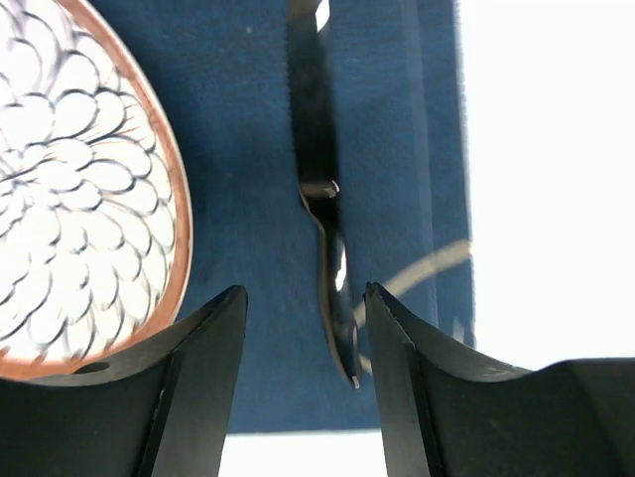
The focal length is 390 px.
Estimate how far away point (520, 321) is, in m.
0.20
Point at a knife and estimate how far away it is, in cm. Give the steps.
Location: (316, 149)
Edges: (299, 196), (339, 192)
Span in the image = √((339 - 299)² + (196 - 192)²) = 40 px
Actual span ≈ 1.8 cm
Distance = focal length × actual span / span in the image = 390 × 1.8 / 40 = 17.6 cm
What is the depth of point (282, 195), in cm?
18.3
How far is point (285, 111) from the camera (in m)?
0.17
